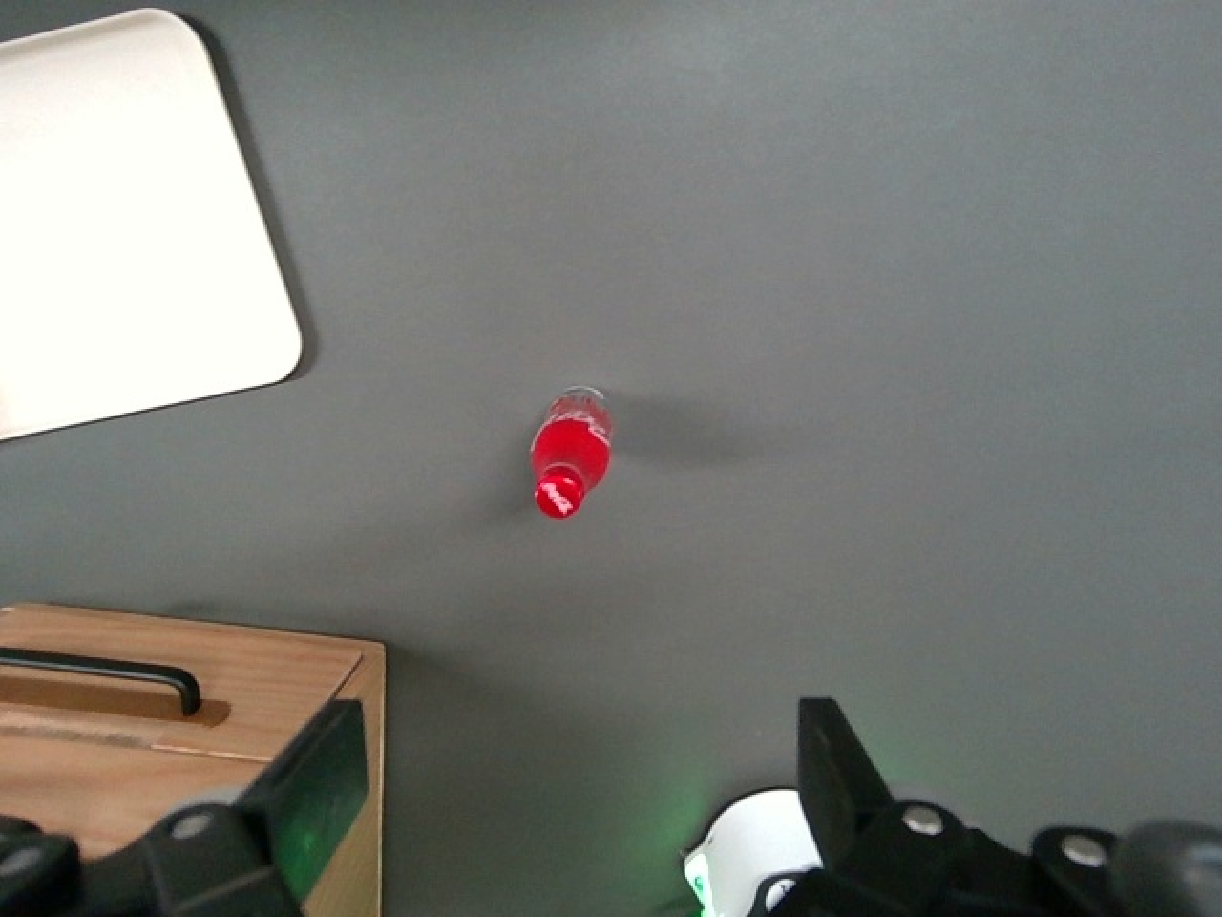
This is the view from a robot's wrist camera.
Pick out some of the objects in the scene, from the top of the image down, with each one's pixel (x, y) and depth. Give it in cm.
- white tray: [140, 270], 55.1 cm
- red bottle: [569, 449], 46.9 cm
- wooden box: [98, 763], 47.4 cm

